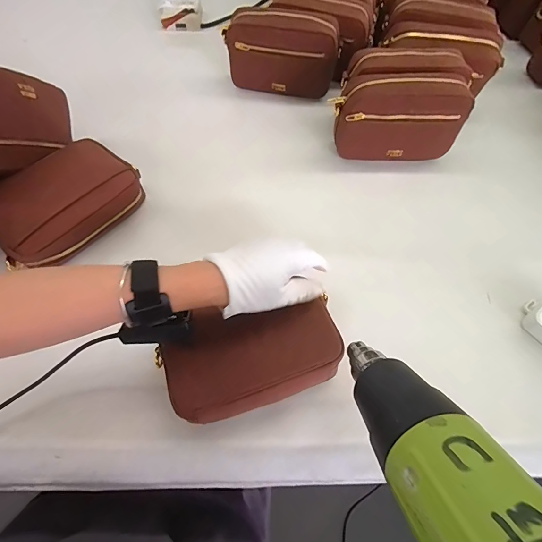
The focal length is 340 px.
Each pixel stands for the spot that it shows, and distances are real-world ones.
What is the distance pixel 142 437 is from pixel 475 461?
0.330m

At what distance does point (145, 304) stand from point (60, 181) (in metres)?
0.279

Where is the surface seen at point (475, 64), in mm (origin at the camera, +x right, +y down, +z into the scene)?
(328, -331, 546)

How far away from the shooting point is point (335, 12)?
587 mm

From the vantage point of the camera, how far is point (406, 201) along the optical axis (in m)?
0.552

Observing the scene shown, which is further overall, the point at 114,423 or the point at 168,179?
the point at 168,179

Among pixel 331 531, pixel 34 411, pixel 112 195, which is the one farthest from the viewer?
pixel 331 531

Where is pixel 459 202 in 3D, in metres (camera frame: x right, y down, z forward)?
(0.305, -0.110, 0.551)

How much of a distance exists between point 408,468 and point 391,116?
0.475m

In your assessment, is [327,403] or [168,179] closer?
[327,403]

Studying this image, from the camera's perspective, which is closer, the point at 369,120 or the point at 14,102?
the point at 14,102

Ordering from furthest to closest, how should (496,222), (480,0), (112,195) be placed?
(480,0) > (496,222) > (112,195)

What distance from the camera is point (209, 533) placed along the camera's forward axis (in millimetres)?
449

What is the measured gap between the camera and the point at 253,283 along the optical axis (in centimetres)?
32.5

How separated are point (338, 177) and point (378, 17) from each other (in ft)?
1.176

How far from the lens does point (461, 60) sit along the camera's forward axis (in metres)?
0.531

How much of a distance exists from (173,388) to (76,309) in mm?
128

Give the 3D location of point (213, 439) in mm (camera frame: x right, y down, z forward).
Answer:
(-64, 187, 376)

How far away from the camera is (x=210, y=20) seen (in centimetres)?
80.1

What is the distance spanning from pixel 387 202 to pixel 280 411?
0.364 m

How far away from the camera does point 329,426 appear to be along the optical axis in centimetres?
38.4

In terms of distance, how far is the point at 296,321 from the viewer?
0.368 metres

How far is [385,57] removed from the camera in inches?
21.09
